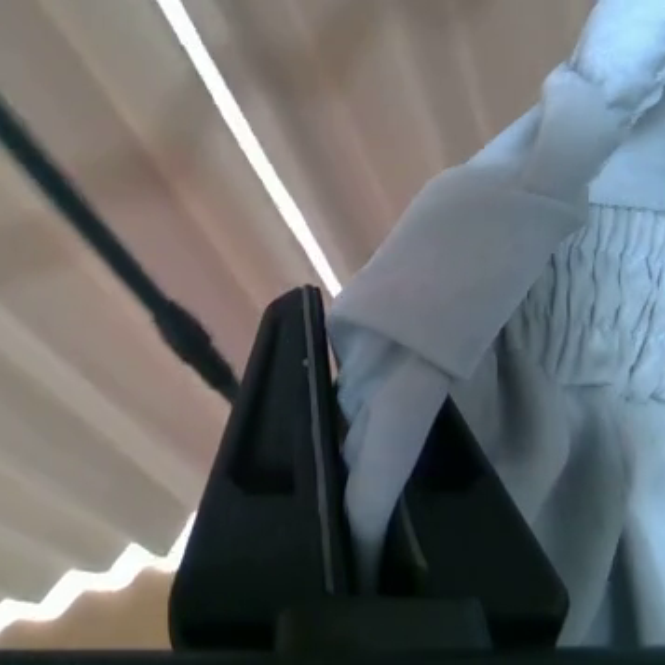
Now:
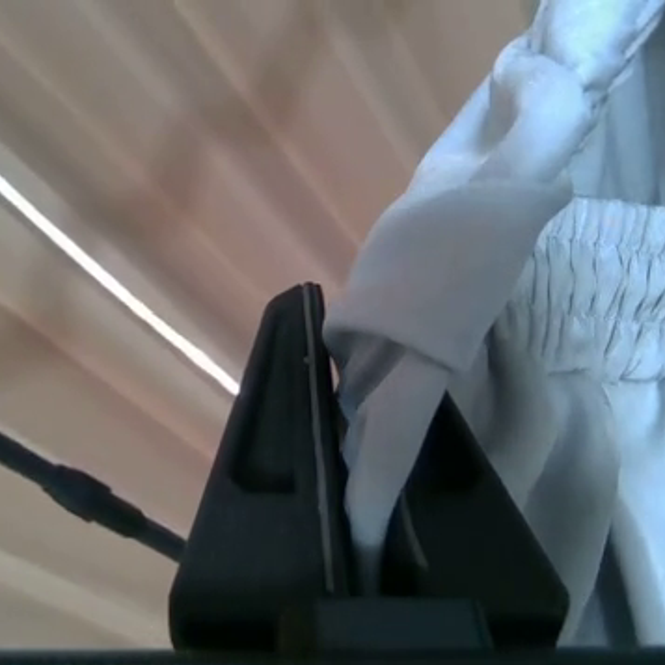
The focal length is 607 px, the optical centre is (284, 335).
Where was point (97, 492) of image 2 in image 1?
[200, 339]
